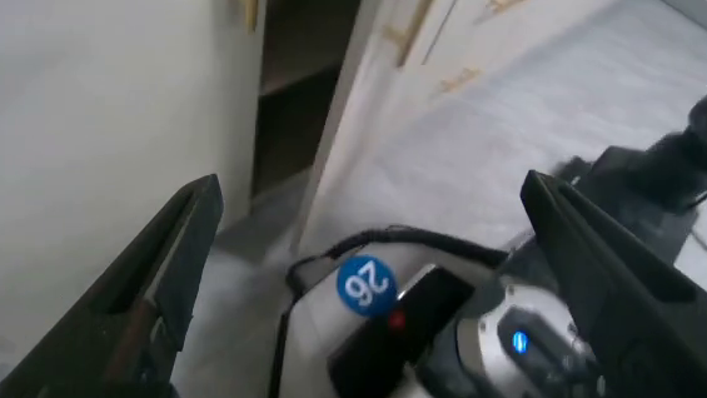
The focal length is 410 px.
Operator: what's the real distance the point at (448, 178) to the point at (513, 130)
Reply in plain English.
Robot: Roughly 350mm.
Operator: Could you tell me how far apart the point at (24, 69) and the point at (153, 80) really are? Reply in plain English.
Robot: About 108mm.
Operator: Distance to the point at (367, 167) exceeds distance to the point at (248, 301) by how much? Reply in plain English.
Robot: About 257mm further away.
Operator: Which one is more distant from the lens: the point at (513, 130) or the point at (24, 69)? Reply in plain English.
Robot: The more distant is the point at (513, 130).
